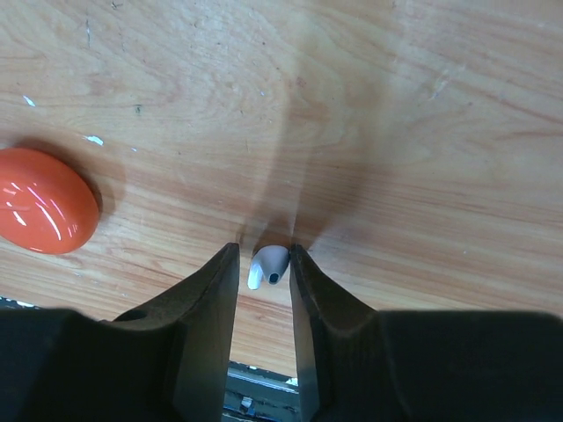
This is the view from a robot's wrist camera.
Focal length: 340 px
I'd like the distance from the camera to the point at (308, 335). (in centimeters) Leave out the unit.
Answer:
7.5
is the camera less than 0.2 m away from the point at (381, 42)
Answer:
Yep.
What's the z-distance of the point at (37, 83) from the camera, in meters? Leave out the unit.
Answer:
0.122
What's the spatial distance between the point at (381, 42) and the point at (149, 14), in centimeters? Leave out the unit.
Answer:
6.9
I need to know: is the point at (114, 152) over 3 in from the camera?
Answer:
Yep.
